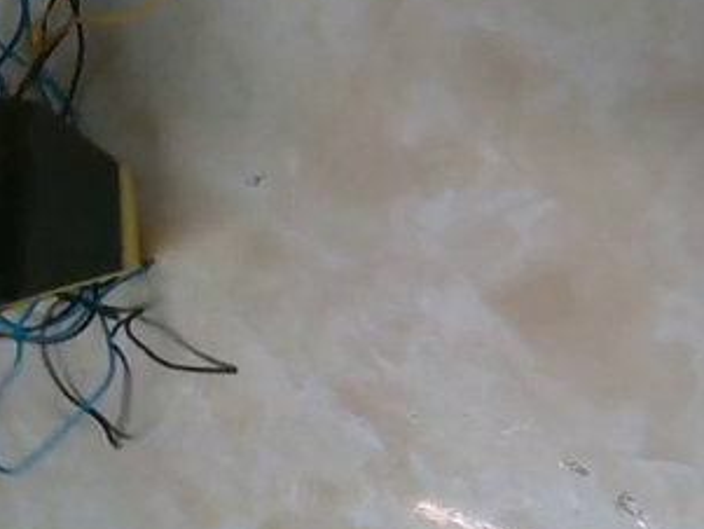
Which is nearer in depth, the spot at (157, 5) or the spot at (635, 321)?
spot at (635, 321)

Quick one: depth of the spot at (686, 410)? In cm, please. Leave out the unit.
22.0

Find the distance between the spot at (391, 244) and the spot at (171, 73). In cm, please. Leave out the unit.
10.9

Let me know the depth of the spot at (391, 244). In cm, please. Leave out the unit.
27.1

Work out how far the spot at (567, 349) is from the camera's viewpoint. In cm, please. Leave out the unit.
23.9

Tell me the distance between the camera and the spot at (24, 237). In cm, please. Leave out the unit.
25.8

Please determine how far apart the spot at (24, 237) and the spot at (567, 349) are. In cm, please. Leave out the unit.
14.9

